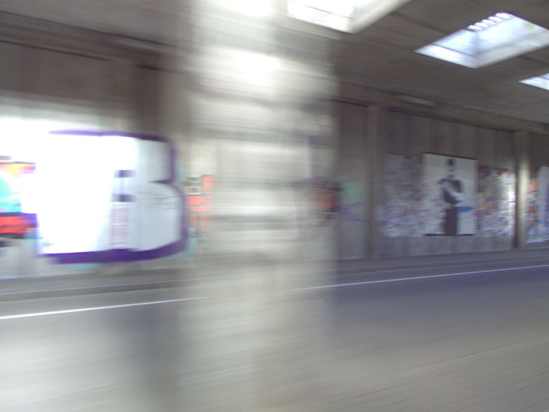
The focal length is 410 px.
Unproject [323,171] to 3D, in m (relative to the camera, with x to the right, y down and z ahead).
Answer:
(1.42, -0.95, 11.71)

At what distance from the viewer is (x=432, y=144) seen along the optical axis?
44.2 ft

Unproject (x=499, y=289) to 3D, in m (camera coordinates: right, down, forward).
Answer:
(4.32, 1.54, 7.45)

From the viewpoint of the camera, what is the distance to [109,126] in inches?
367

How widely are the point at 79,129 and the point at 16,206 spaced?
6.24 feet

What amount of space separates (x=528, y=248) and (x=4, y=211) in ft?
51.8

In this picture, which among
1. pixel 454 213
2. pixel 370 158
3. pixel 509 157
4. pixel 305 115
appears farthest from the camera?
pixel 509 157

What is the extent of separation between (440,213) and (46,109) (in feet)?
37.9

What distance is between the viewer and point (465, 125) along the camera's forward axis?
1415 centimetres

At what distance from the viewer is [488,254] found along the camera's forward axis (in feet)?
41.8

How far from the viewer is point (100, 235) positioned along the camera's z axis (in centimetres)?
950

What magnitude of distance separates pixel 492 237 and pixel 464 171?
2.83 meters

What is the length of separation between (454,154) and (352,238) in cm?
513

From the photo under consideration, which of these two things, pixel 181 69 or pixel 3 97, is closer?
pixel 181 69

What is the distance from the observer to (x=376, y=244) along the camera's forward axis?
1218cm

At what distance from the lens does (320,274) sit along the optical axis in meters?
9.64

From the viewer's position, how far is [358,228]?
12.2 metres

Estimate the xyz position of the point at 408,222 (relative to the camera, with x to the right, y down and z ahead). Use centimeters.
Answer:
(438, 52, 1305)

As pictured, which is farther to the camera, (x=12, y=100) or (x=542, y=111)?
(x=542, y=111)

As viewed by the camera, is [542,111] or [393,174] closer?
[393,174]

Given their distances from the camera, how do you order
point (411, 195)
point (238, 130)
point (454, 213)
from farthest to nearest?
point (454, 213)
point (411, 195)
point (238, 130)

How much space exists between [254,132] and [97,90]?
8.73 m

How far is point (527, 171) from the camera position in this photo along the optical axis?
15.6 m
